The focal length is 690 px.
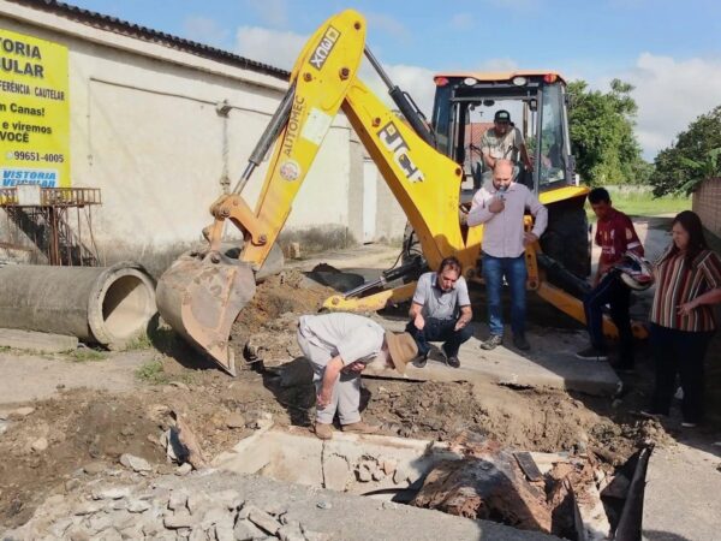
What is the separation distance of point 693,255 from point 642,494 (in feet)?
6.26

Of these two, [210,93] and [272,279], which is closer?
[272,279]

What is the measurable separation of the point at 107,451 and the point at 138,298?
335cm

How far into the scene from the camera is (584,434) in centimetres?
507

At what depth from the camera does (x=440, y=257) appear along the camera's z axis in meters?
6.79

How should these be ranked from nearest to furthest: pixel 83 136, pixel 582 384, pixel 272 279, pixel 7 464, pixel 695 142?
1. pixel 7 464
2. pixel 582 384
3. pixel 272 279
4. pixel 83 136
5. pixel 695 142

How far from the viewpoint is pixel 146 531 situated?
3602 millimetres

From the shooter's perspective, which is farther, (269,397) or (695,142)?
(695,142)

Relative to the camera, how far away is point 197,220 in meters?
12.3

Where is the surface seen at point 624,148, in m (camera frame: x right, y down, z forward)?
(15.66, -7.24, 40.94)

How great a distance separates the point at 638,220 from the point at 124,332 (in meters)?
22.4

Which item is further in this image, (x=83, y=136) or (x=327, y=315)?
(x=83, y=136)

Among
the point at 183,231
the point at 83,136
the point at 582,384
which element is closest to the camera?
the point at 582,384

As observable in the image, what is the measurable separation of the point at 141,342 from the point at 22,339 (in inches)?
46.0

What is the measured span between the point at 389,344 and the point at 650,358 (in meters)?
3.09

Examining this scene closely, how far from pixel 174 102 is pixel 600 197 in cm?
774

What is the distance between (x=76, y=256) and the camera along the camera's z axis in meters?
9.55

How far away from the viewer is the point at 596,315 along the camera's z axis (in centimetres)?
605

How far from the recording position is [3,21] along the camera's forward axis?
334 inches

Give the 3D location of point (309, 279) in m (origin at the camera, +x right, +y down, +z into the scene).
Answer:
(-0.62, 0.11, 8.38)

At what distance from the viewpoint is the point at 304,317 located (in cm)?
496

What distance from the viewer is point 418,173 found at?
670 cm

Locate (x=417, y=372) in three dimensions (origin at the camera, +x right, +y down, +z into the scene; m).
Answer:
(0.47, 0.84, 5.68)
